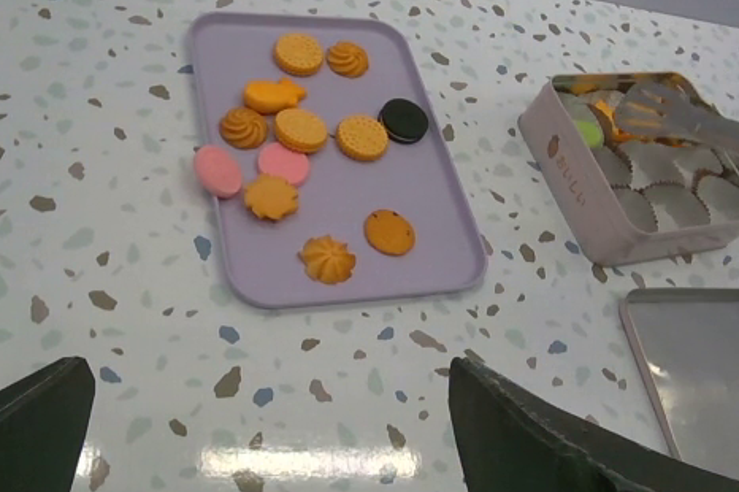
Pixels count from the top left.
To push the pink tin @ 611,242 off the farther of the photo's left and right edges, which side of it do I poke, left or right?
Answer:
right
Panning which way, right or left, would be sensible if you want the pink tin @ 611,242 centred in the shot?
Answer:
right
